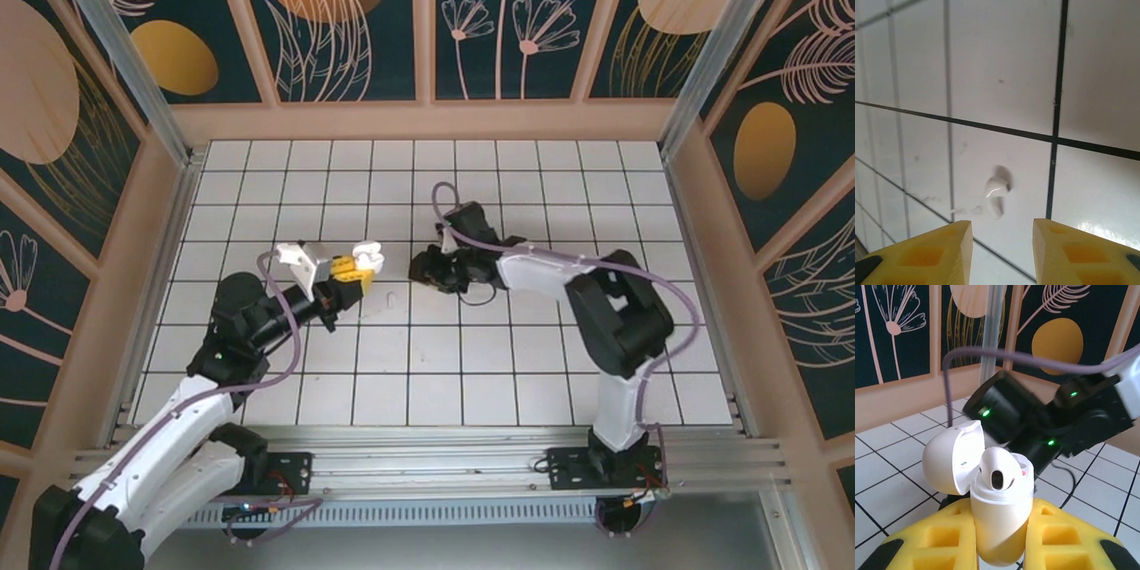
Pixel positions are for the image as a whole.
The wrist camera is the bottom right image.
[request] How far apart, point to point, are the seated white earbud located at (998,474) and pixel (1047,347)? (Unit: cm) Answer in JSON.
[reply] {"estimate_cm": 78.8}
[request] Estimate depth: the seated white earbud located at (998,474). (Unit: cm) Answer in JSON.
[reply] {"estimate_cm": 7.2}
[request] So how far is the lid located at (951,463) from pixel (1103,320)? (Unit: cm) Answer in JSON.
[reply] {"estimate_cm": 74.8}
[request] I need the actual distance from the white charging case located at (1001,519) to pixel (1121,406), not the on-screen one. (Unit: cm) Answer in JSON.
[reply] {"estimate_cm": 21.1}
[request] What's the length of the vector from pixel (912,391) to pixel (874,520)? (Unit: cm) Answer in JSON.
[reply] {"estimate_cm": 41.4}
